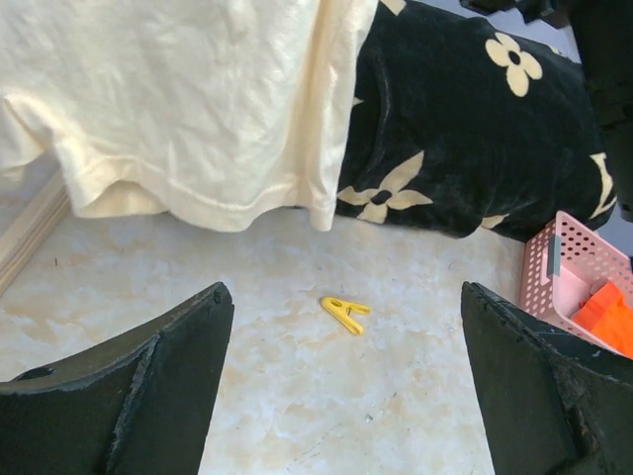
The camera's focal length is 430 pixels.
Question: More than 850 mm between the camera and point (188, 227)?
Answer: No.

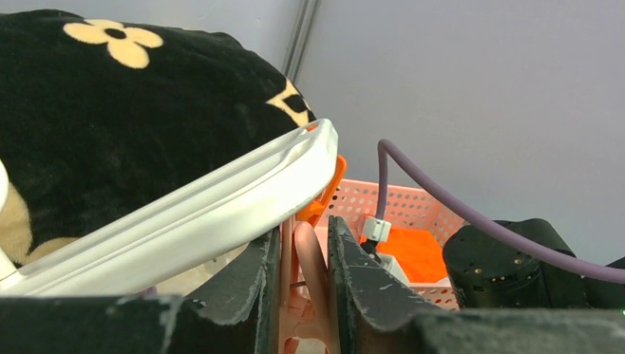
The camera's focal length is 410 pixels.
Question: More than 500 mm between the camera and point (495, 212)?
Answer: Yes.

